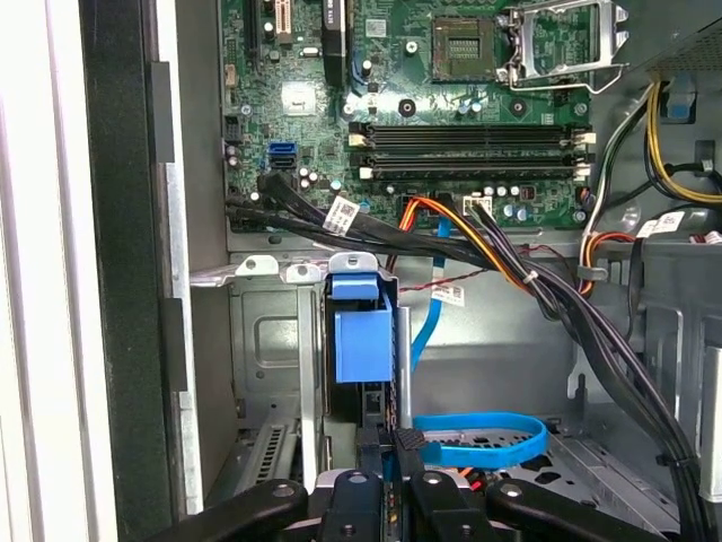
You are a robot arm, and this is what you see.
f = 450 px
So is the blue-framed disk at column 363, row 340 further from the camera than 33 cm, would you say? Nope
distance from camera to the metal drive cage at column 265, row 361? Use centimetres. ~32 cm
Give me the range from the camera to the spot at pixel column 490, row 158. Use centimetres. ~29 cm
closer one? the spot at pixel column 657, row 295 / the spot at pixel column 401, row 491 The spot at pixel column 401, row 491
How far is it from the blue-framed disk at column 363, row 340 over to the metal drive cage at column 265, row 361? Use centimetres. ~17 cm
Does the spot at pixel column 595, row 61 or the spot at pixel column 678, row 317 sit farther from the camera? The spot at pixel column 595, row 61
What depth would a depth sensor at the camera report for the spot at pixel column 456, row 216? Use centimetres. ~26 cm
